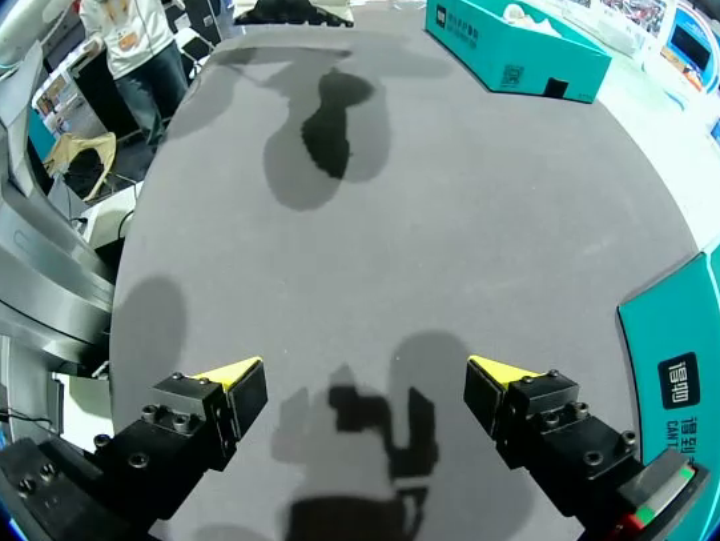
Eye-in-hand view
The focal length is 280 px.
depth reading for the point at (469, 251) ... 0.267 meters
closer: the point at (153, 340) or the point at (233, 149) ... the point at (153, 340)
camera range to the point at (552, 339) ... 0.222 meters
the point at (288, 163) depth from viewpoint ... 0.335 meters
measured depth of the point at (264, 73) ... 0.463 meters
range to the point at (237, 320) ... 0.256 meters
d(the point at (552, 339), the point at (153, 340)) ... 0.421 meters
